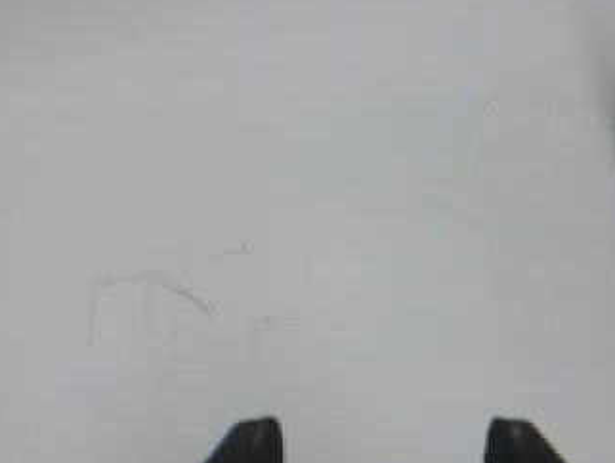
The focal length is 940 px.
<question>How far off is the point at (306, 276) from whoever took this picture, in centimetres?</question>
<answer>Approximately 46.1 cm.</answer>
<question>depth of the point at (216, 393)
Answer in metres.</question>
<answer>Looks like 0.420 m.</answer>
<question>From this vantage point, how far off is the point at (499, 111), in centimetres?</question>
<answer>Looks like 52.9 cm.</answer>
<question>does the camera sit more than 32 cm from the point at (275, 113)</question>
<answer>Yes.</answer>
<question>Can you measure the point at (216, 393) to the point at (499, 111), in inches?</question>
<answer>That's roughly 9.1 in.</answer>
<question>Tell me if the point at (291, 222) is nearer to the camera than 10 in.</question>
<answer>No.</answer>
